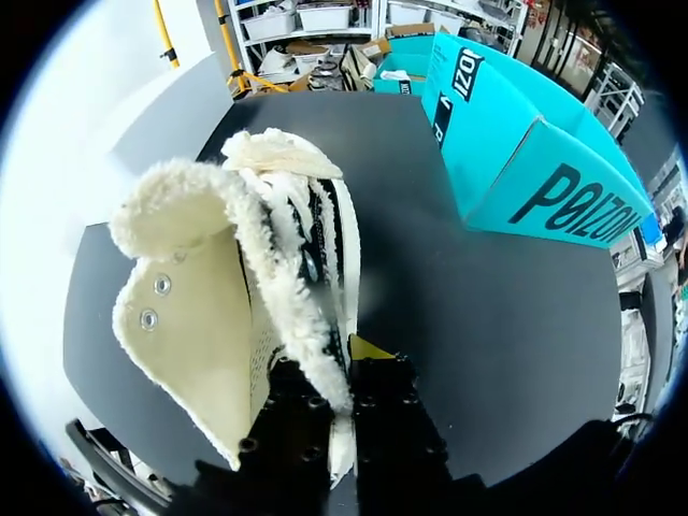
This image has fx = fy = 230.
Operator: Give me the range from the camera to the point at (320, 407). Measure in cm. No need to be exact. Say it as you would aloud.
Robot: six centimetres
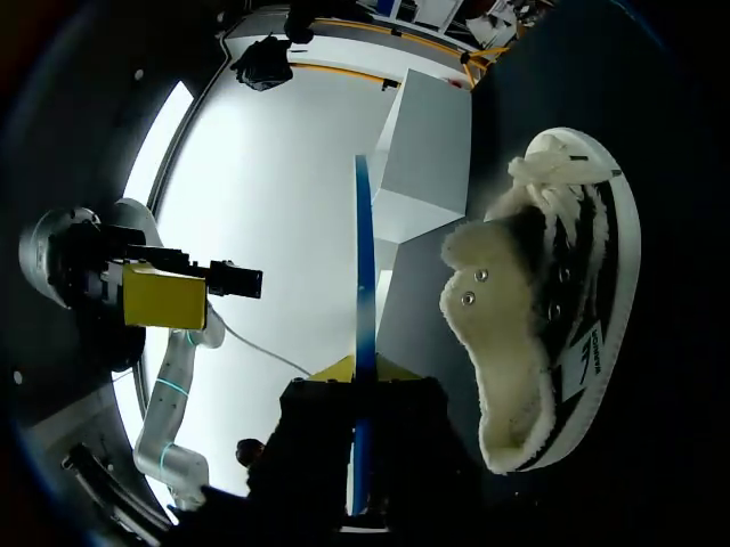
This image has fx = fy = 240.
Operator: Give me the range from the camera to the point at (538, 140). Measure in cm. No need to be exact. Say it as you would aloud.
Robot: eleven centimetres
